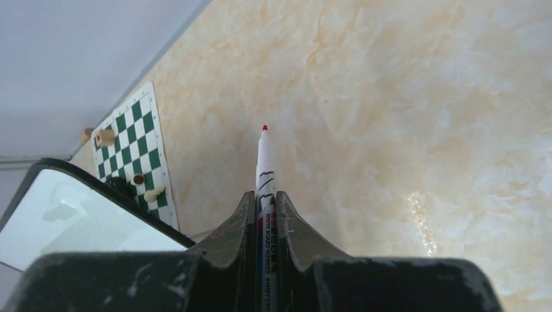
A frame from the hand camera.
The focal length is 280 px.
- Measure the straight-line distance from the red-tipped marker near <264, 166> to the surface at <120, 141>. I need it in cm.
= 60.2
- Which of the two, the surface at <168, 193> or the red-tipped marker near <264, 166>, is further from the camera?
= surface at <168, 193>
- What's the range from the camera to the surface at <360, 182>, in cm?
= 29.0
